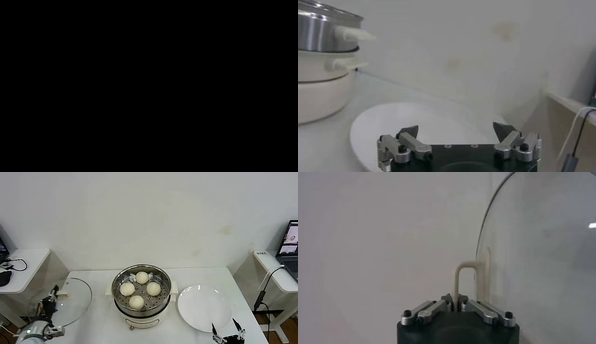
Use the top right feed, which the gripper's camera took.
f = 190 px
how much further back is point (428, 79) compared to the steamer at (307, 31)
I need it in mm.
About 436 mm
Is point (584, 77) further back in the scene than point (319, 160)? True or false?
True
Okay, point (365, 7) versus point (339, 48): which one's closer to the camera?
Point (339, 48)
For my depth test, please say which of point (511, 74) and point (309, 149) is the farther object.
Point (511, 74)
